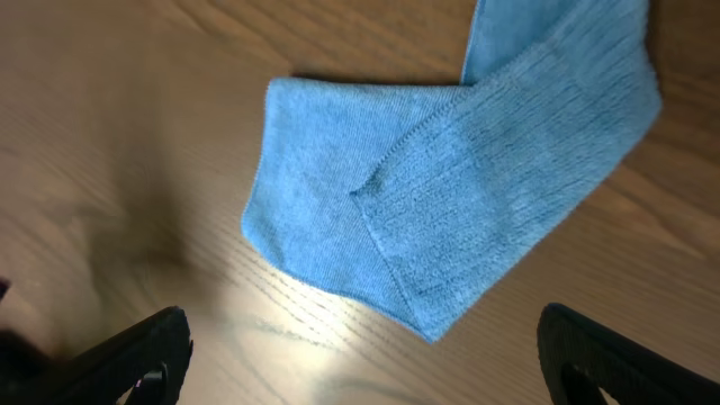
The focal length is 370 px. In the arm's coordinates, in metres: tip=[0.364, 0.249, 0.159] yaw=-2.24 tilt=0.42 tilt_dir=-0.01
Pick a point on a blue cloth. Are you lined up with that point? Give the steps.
Blue cloth: pixel (421, 179)
Where the gripper would land: (417, 234)
Offset right in the image ≈ 0.002 m
Offset up in the image ≈ 0.036 m
Image right, in the arm's axes = (cos(yaw), sin(yaw)) = (cos(-2.24), sin(-2.24)) = (-0.620, -0.784)
Image up, in the arm's axes = (-sin(yaw), cos(yaw)) = (0.784, -0.620)
Move = offset right × image right + offset up × image up = 0.002 × (-0.620, -0.784) + 0.036 × (0.784, -0.620) = (0.027, -0.024) m
Target = tip + move = (0.364, 0.249) + (0.027, -0.024) = (0.391, 0.225) m
Length of the move = √(0.027² + (-0.024)²) = 0.036 m
Lined up (within 0.02 m)? 0.036 ≥ 0.02, so no
